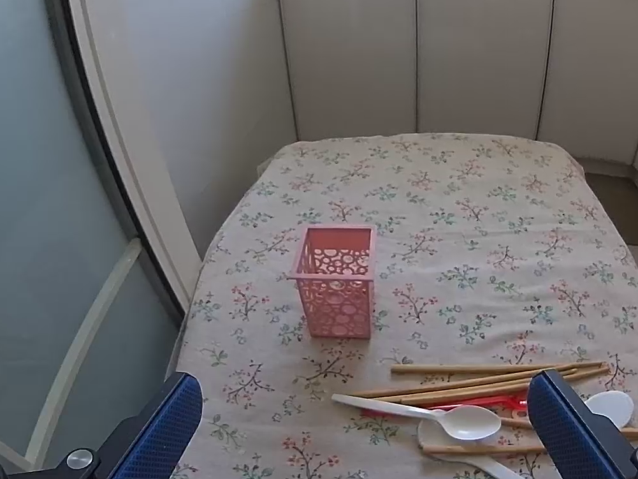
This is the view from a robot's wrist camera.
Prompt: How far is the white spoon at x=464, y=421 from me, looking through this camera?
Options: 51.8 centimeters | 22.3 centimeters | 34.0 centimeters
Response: 34.0 centimeters

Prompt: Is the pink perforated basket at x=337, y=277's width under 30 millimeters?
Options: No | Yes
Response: No

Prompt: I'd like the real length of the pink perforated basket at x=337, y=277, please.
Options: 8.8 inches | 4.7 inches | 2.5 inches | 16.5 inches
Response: 4.7 inches

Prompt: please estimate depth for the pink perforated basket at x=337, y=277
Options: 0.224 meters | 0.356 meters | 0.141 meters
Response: 0.356 meters

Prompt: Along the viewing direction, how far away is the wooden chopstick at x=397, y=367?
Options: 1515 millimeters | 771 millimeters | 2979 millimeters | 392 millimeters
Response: 392 millimeters

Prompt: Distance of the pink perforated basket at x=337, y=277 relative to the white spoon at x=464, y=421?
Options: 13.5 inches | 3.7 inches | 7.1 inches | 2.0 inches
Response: 7.1 inches

